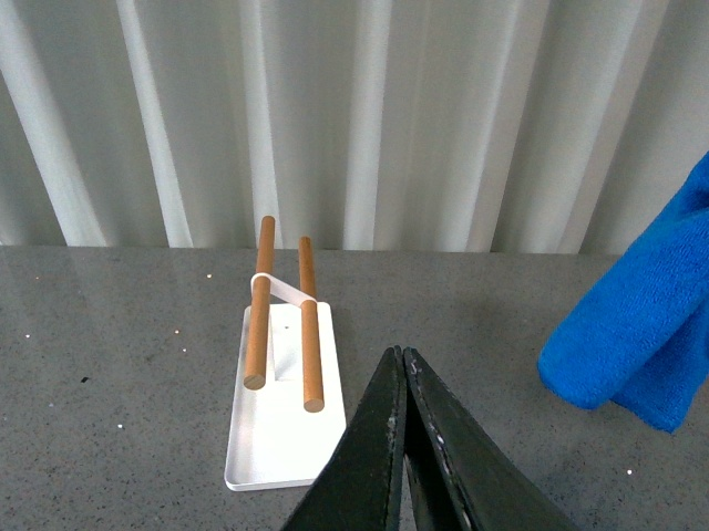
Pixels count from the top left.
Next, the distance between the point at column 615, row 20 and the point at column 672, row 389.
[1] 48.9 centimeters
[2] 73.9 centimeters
1
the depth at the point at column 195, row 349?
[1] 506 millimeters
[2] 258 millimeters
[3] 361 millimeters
1
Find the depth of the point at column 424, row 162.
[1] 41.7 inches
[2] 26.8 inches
2
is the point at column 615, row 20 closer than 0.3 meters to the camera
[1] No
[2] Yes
1
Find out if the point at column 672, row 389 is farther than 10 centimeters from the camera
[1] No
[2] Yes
2
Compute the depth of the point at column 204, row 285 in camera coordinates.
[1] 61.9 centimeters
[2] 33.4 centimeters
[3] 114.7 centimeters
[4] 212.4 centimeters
1
